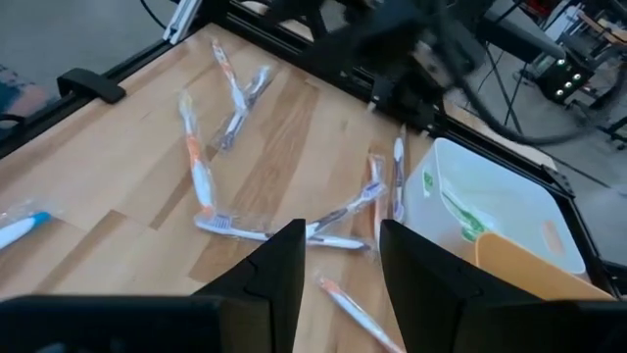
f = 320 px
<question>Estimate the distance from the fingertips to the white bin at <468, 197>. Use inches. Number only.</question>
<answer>16.3</answer>
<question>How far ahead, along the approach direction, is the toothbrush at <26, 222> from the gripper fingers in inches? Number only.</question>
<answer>4.6</answer>
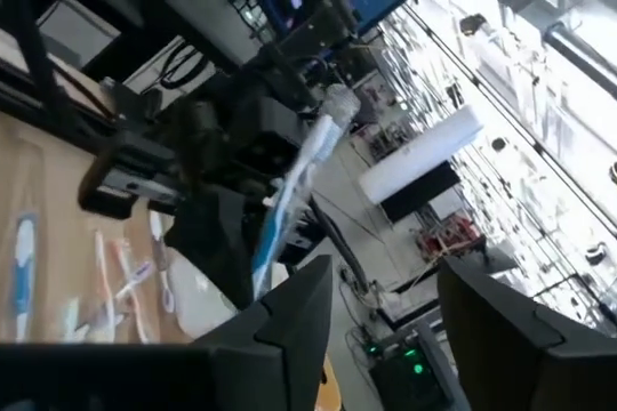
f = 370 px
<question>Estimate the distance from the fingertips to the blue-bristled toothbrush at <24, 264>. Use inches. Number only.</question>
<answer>16.6</answer>
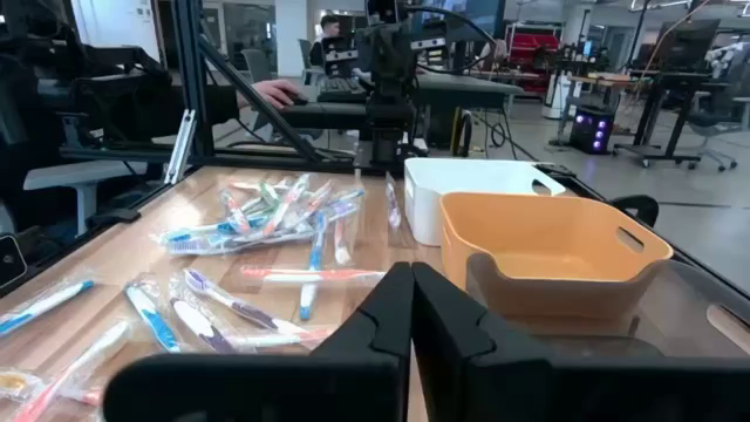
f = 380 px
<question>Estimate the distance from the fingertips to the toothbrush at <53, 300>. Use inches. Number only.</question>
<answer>15.3</answer>
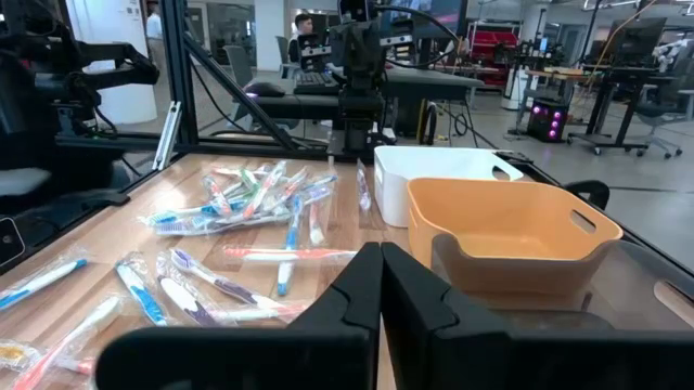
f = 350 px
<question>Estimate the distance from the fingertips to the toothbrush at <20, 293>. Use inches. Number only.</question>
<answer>15.0</answer>
